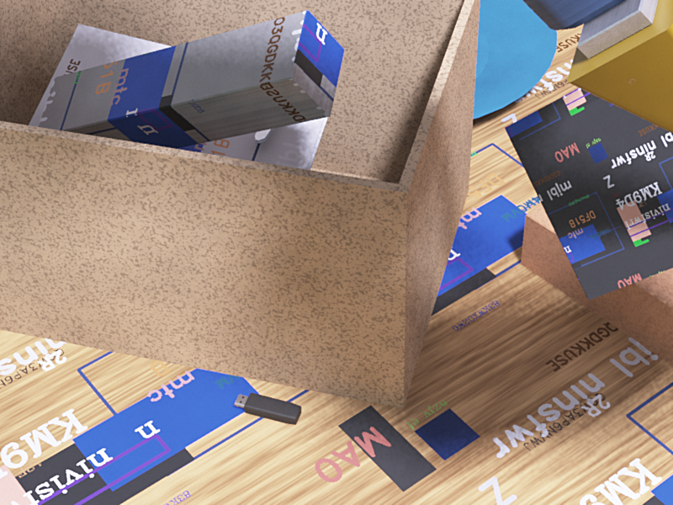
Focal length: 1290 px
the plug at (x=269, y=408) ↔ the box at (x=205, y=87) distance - 19 cm.
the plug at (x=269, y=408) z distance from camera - 76 cm.
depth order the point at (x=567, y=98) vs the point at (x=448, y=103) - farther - The point at (x=448, y=103).
